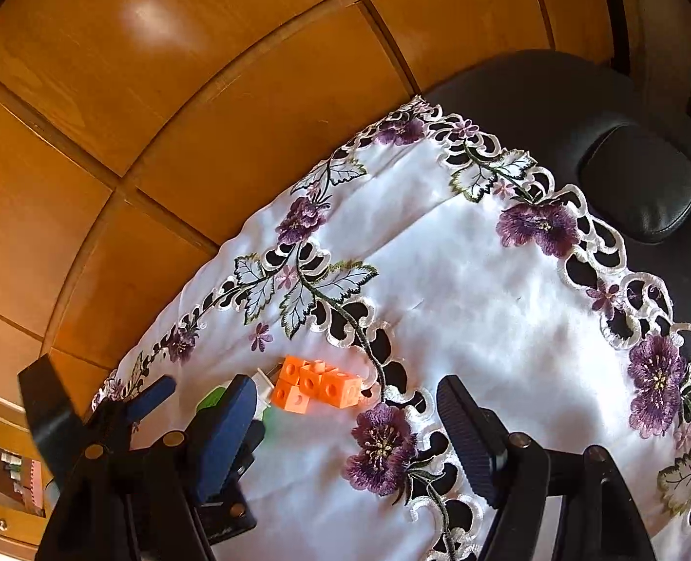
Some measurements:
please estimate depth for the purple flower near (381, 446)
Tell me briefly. About 0.167 m.
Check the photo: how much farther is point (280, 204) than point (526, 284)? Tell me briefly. It's 0.176 m farther away.
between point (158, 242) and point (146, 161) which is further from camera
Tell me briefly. Point (158, 242) lies farther out.
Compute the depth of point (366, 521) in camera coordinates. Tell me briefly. About 0.144 m from the camera.
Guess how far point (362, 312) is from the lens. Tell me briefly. 0.223 m.
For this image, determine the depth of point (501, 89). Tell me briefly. Point (501, 89) sits about 0.263 m away.
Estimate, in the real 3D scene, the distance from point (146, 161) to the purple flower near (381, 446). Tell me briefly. I get 0.399 m.
